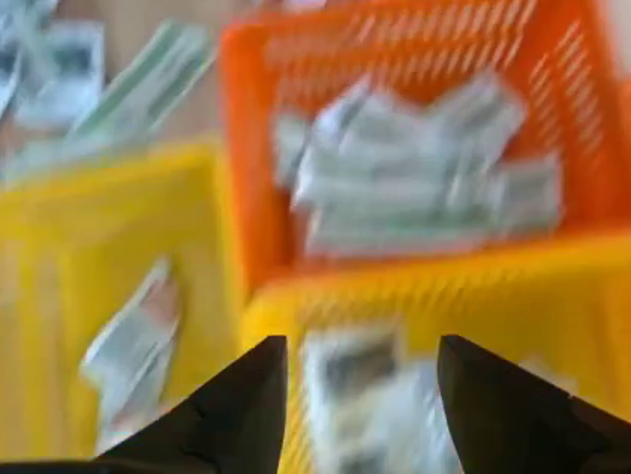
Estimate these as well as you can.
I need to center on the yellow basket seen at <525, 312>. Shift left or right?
right
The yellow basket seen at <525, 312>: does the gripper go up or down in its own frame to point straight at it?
down
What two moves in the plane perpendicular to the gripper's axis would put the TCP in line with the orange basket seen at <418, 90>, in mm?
right 35 mm, up 54 mm
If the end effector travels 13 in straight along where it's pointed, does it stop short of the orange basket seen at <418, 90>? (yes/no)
no
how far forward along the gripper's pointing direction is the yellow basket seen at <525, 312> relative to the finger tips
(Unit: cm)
10.4 cm
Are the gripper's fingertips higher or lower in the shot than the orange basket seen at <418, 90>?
lower
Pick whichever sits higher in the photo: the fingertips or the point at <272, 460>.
the fingertips
